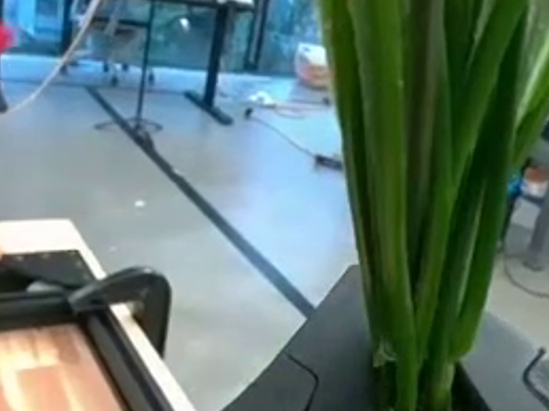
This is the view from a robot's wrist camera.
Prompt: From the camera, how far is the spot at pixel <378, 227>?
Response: That's 0.2 ft.

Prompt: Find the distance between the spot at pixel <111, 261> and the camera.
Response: It's roughly 8.0 ft from the lens.

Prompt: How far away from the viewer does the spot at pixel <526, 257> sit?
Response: Approximately 10.2 ft.

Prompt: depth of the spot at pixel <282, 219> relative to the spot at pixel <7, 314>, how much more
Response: It's 8.5 ft deeper.

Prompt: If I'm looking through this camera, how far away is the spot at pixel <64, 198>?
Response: It's about 9.5 ft away.

